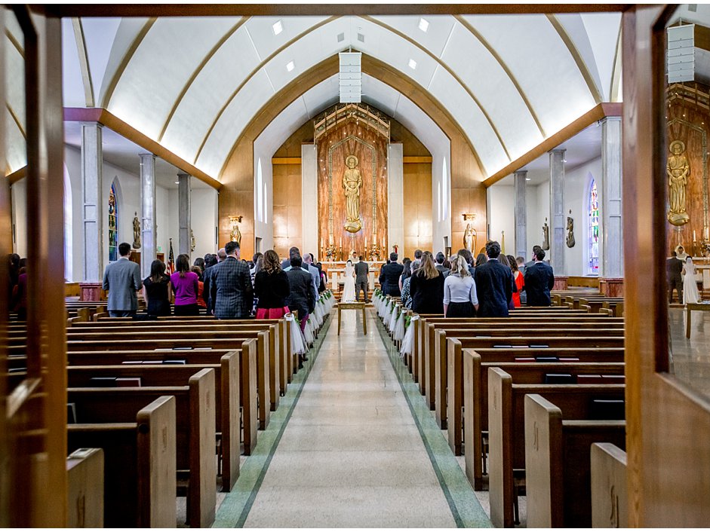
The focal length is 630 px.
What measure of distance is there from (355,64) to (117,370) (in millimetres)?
11887

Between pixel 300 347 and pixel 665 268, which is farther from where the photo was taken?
pixel 300 347

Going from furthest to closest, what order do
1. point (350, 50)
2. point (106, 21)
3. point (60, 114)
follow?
point (350, 50) → point (106, 21) → point (60, 114)

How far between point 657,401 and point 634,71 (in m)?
0.95

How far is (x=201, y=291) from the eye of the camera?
7.95m

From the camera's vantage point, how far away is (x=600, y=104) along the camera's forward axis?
11.2 m

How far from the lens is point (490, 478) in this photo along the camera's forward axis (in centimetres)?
316

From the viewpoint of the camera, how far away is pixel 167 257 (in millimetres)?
21070

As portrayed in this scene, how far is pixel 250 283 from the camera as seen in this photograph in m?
6.69

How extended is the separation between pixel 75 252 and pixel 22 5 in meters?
13.4

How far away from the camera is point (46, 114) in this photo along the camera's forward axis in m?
1.63

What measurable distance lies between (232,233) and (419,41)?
8.05 m

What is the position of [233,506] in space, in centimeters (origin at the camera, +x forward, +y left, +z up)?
(326, 63, -124)

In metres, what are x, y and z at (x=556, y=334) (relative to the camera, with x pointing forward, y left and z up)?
(5.25, -1.66, -0.57)

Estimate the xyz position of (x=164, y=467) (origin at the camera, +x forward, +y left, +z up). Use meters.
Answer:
(2.48, 0.74, -0.79)

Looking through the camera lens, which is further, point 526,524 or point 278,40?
point 278,40

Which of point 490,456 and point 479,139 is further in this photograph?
point 479,139

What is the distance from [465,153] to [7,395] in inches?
758

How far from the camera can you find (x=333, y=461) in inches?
156

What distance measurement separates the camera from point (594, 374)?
11.4 ft

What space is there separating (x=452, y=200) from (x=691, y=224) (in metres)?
6.86

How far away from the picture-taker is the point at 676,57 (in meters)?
9.07

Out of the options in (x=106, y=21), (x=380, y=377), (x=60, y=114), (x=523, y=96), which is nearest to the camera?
(x=60, y=114)
